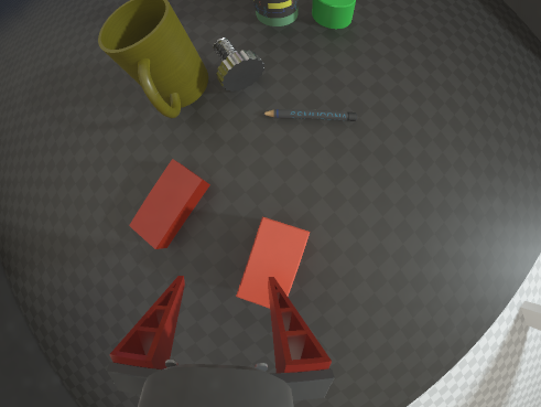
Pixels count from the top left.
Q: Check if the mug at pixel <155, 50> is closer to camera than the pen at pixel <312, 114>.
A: Yes
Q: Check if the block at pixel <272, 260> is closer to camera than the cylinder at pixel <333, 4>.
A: Yes
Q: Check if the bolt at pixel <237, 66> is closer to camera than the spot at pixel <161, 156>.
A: Yes
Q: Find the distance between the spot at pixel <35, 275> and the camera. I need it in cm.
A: Around 26.3cm
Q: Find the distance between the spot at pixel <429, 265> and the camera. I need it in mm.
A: Around 236mm
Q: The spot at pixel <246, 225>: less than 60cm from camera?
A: Yes
